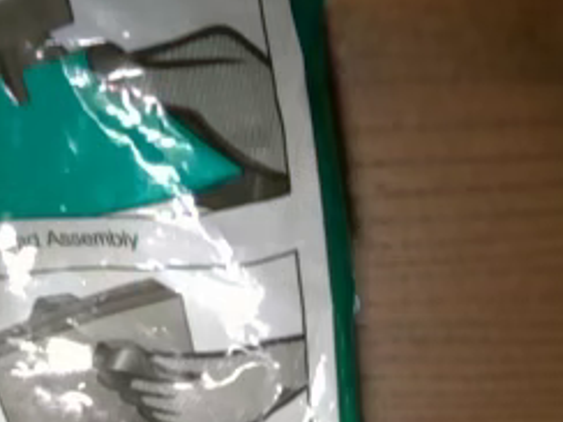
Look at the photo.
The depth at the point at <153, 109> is 9.6 cm.
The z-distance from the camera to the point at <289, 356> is 11.7 cm.
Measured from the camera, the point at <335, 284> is 11.5 cm away.
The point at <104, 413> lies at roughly 12.0 cm from the camera.
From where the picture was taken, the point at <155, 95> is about 9.5 cm away.
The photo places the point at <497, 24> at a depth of 10.8 cm.
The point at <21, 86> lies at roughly 9.2 cm from the camera.
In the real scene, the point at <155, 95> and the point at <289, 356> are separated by 4.7 cm, point to point.
